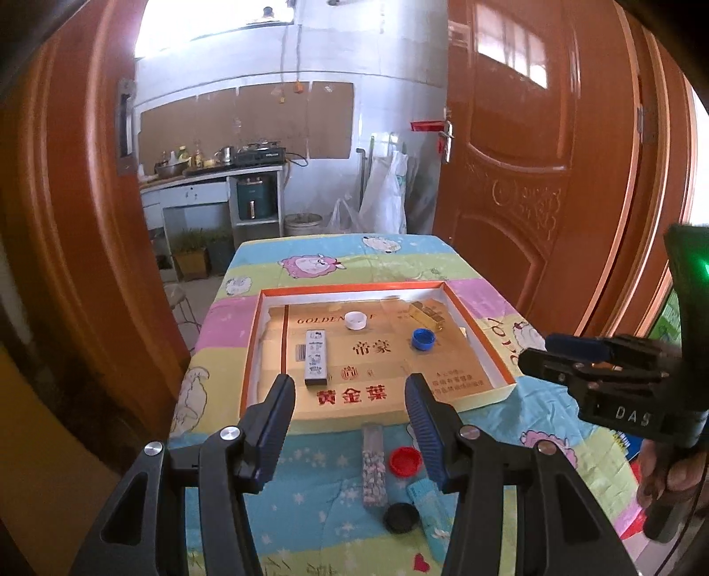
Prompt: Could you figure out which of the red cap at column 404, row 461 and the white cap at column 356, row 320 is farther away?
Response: the white cap

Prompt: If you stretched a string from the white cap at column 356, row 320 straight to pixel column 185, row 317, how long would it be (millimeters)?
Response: around 1393 mm

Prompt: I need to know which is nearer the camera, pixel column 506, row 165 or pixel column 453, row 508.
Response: pixel column 453, row 508

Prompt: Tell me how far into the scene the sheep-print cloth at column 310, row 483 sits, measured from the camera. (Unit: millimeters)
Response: around 204 mm

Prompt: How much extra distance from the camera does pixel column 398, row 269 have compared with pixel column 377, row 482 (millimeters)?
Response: around 338 mm

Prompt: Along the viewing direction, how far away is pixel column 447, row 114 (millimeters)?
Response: around 874 mm

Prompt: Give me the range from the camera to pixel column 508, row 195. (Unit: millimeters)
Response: around 687 mm

